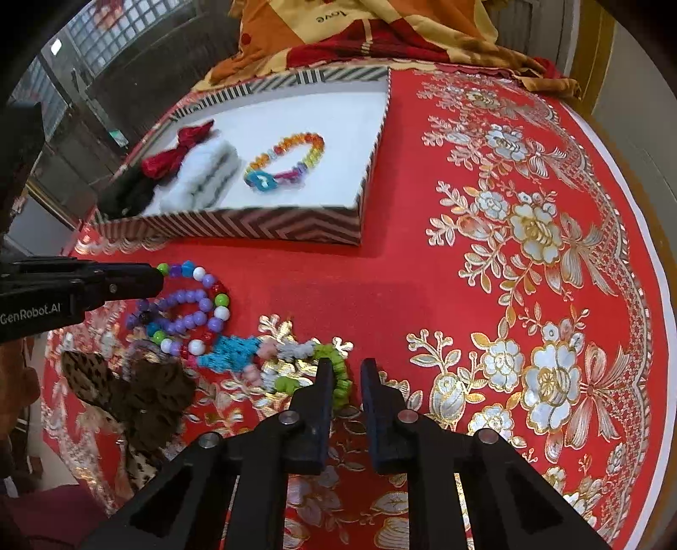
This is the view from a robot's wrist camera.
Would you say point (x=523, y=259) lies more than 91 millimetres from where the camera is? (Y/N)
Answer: Y
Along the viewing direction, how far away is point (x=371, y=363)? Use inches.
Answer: approximately 4.6 inches
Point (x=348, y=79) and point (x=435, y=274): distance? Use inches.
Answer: approximately 9.9 inches
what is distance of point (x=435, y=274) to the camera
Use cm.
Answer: approximately 14.6 centimetres
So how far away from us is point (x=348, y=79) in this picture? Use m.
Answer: approximately 0.218 metres
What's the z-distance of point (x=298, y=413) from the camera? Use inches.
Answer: approximately 3.4 inches
